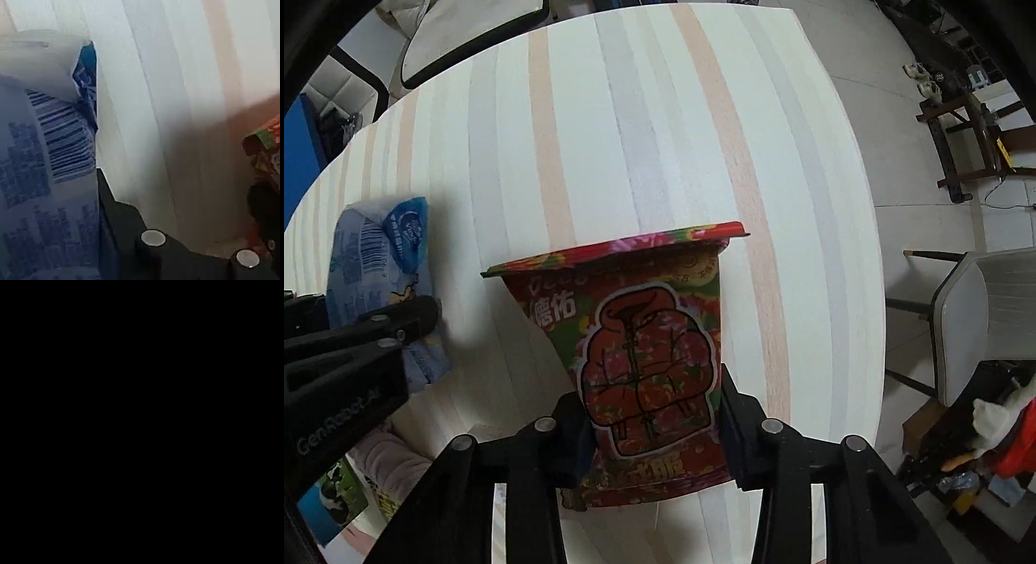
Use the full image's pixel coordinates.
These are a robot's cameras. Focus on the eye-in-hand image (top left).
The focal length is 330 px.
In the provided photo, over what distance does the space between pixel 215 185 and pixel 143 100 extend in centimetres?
5.7

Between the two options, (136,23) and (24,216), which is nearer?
(24,216)

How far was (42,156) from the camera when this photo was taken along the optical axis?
0.242 feet

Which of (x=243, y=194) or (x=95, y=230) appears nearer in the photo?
(x=95, y=230)

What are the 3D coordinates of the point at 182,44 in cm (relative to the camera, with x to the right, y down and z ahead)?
(1.8, -3.7, 12.5)

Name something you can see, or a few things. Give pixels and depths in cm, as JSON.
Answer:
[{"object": "blue tissue pack", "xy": [14, 156], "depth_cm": 7.1}]

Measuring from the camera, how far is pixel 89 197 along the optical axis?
0.084 m

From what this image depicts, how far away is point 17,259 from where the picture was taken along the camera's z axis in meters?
0.080

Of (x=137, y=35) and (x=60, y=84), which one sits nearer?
(x=60, y=84)

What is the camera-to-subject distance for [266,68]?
0.468 feet

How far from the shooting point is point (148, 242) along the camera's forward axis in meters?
0.083

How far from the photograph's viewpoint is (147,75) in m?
0.124

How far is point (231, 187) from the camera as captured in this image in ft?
0.513

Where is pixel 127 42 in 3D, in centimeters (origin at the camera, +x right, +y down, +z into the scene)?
(-0.4, -3.6, 11.7)

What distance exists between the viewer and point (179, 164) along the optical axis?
0.464 feet

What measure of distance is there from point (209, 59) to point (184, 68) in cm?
1.2

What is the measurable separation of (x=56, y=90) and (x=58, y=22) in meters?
0.048
